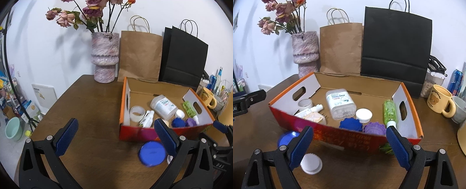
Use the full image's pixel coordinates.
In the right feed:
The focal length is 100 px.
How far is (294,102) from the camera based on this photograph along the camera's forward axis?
0.867 ft

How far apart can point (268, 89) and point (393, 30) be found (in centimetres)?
107.6

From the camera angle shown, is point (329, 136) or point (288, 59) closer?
point (329, 136)

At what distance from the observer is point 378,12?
25.4 centimetres

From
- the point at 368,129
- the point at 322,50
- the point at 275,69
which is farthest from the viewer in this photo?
the point at 275,69

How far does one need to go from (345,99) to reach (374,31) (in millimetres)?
244

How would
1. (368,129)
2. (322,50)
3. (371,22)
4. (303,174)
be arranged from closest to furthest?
(303,174) < (368,129) < (371,22) < (322,50)

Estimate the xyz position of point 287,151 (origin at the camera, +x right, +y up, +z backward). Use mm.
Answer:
(-49, -44, -60)

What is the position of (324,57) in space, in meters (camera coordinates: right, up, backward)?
(-0.113, 0.170, -0.443)

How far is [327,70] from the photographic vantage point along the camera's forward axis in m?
0.460

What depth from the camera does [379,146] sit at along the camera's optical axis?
0.149m

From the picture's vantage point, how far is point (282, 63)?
0.592 meters

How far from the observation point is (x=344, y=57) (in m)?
0.400

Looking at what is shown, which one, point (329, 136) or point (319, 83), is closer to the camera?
point (329, 136)

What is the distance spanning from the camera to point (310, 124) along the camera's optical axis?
0.525ft

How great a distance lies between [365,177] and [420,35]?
41.8 centimetres

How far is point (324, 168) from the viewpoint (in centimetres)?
14.5

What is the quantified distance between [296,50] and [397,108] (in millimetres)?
449

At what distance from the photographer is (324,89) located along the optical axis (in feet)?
1.262

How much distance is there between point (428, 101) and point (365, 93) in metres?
0.253

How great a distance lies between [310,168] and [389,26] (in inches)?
16.73

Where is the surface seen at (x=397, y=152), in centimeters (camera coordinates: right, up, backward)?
(4.3, -5.2, -7.4)

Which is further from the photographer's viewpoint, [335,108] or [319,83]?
[319,83]
